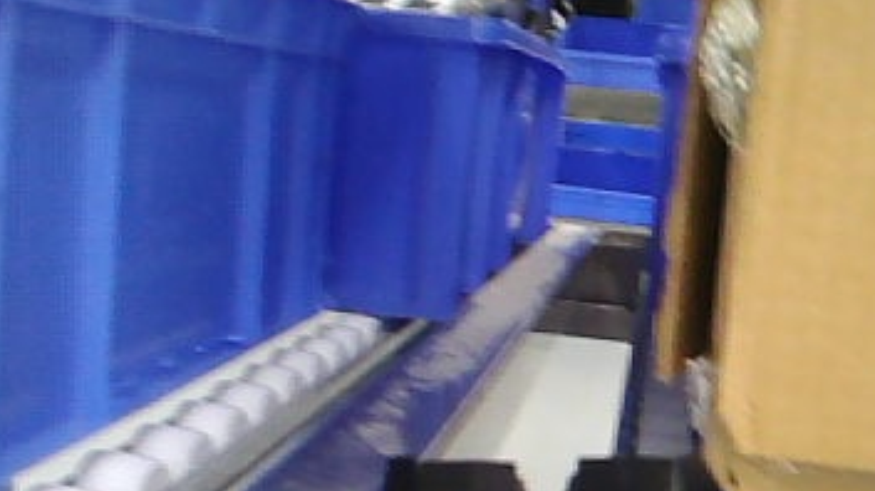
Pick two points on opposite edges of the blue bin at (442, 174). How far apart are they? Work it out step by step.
True size ≈ 16.1 cm
Opposite edges: (429, 317), (458, 18)
Size in the image = √((458 - 429)² + (317 - 18)²) = 300 px
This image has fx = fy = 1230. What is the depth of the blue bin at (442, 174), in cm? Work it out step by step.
Depth = focal length × true size / size in the image = 1230 × 16.1 / 300 = 66.0 cm
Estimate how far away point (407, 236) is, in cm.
65.7
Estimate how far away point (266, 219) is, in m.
0.524
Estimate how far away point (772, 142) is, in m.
0.326
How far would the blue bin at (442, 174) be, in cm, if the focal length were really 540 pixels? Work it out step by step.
Depth = focal length × true size / size in the image = 540 × 16.1 / 300 = 29.0 cm
